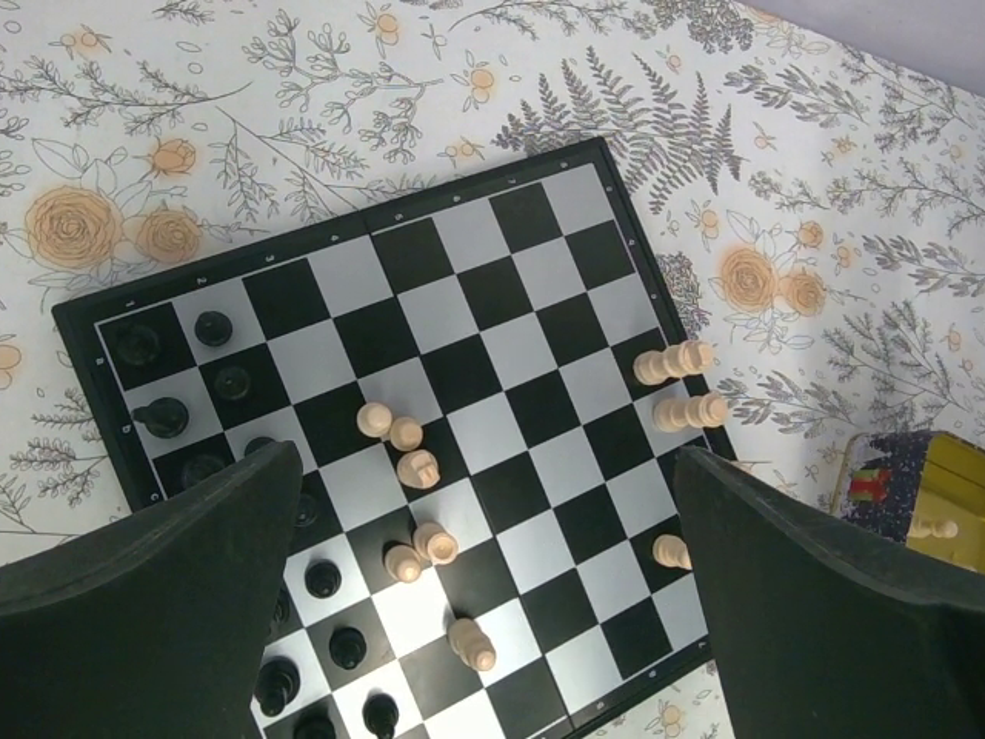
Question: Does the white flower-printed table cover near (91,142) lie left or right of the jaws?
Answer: Pretty sure it's left.

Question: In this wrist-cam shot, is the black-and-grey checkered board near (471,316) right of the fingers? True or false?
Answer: false

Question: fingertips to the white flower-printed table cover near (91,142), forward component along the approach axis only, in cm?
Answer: About 20.1 centimeters.

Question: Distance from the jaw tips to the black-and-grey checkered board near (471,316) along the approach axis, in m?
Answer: Around 0.154 meters to go.

